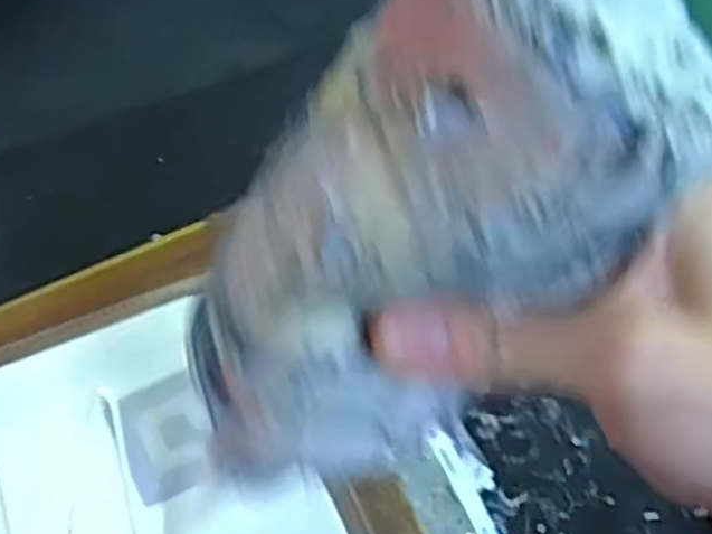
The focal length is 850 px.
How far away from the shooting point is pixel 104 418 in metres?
0.313

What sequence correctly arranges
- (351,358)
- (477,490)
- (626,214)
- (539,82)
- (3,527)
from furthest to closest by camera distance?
1. (477,490)
2. (3,527)
3. (351,358)
4. (626,214)
5. (539,82)

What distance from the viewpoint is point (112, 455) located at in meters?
0.309

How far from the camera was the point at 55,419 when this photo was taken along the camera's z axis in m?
0.311

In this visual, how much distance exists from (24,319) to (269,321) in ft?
0.591

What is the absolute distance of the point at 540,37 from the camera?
141 millimetres

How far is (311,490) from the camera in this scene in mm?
305

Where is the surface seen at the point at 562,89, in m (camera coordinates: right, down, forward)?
(0.035, -0.030, 0.141)

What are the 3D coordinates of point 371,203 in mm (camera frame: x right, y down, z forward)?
(3, -12, 166)

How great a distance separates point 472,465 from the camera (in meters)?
0.372

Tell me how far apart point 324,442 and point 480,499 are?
179 mm

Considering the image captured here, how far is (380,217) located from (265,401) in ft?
0.194

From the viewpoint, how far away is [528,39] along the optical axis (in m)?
0.141

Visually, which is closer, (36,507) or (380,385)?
(380,385)

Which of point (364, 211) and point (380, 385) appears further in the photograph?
point (380, 385)

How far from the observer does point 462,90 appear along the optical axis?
0.149 m

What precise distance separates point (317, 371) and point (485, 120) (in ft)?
0.241

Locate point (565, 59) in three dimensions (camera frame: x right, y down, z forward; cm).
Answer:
(3.5, -3.4, 14.0)

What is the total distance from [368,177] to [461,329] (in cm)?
4.5

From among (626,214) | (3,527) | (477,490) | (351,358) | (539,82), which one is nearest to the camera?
(539,82)

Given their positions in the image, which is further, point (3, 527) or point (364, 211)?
point (3, 527)

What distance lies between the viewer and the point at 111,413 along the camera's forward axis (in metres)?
0.313

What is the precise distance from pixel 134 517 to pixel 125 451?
0.023 meters
